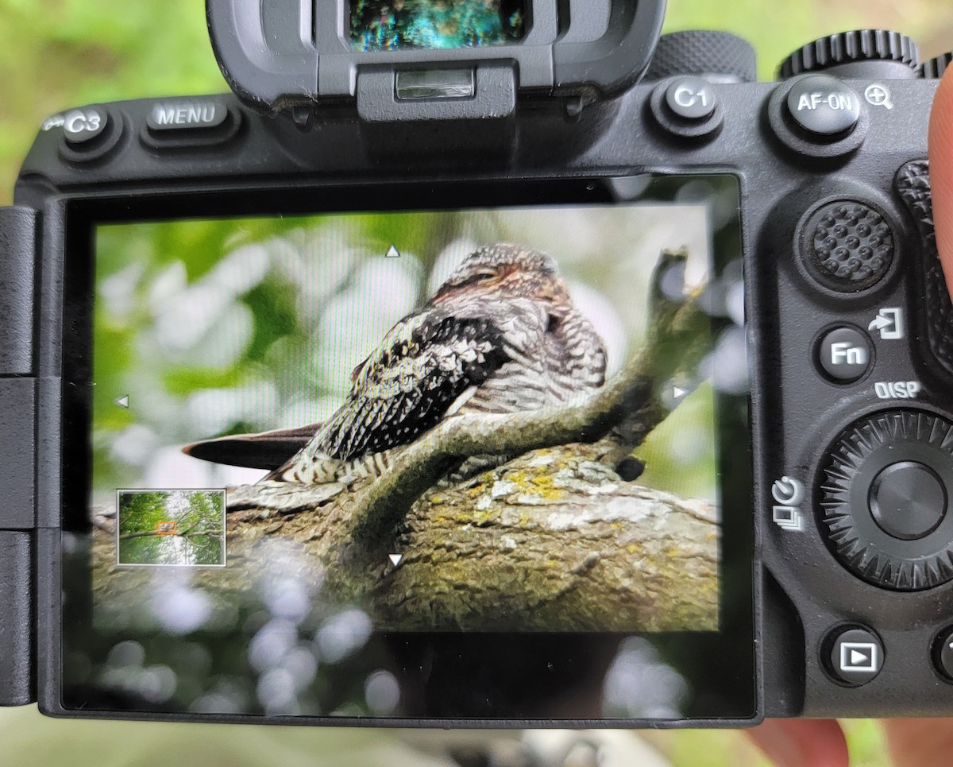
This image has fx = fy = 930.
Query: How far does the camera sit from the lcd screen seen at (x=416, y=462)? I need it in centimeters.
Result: 9 centimeters
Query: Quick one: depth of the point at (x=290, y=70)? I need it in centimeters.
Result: 8 centimeters
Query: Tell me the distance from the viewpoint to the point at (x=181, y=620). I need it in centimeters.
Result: 9 centimeters
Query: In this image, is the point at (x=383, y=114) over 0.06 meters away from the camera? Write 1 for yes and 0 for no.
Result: 1
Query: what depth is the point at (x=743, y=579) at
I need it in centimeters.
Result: 9 centimeters
